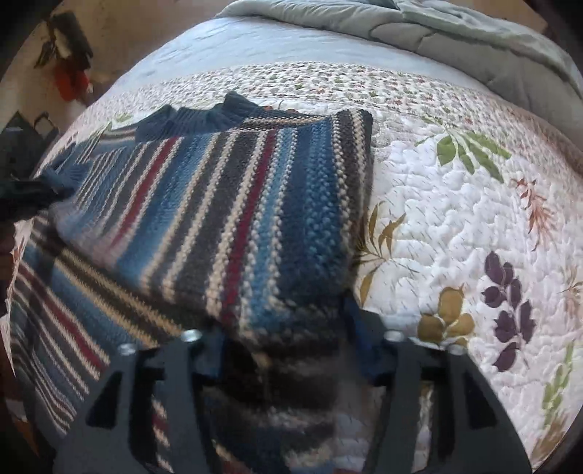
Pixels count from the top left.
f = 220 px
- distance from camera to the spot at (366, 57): 324 mm
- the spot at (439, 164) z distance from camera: 168 mm
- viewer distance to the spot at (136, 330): 118 mm
